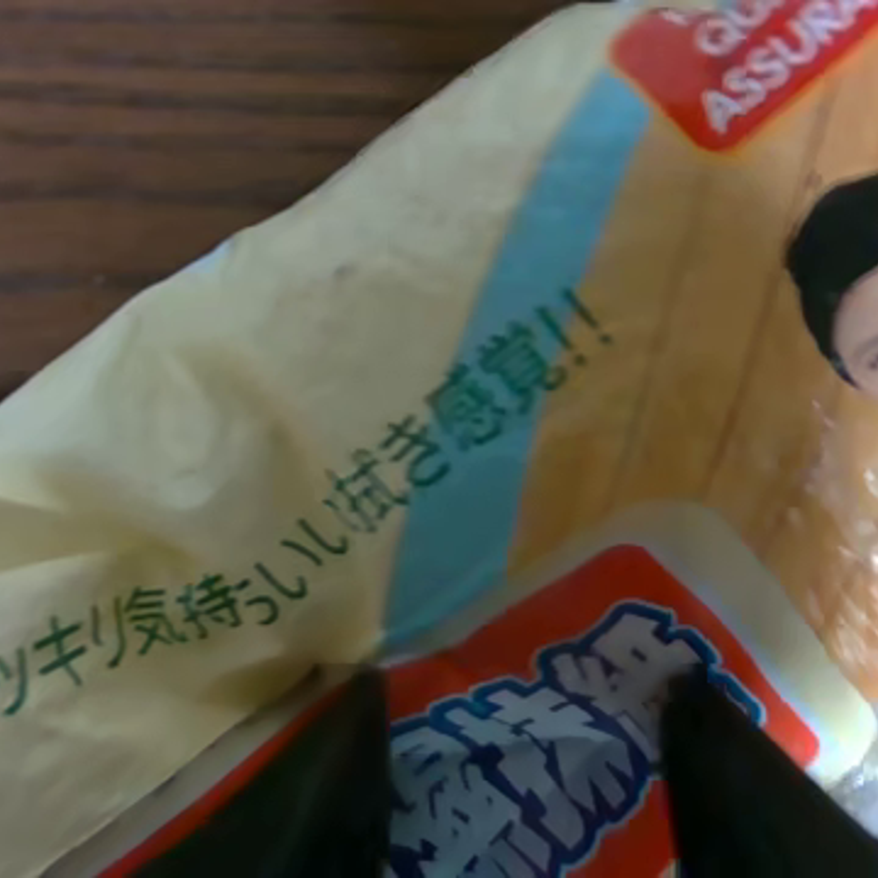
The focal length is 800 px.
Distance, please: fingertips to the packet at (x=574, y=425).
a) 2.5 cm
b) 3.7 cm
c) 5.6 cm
b
